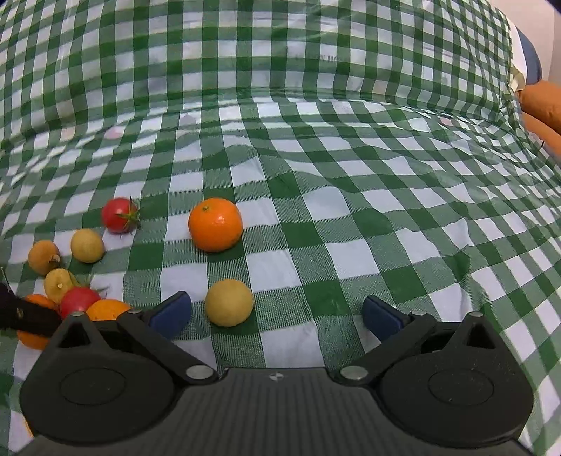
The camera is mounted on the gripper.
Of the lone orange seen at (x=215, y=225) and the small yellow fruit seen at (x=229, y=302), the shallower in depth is the small yellow fruit.
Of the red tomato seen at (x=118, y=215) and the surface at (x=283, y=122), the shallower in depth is the red tomato seen at (x=118, y=215).
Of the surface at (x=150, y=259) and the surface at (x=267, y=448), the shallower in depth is the surface at (x=267, y=448).
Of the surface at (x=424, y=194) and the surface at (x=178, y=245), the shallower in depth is the surface at (x=178, y=245).
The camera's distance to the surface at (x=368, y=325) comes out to 12.7 cm.
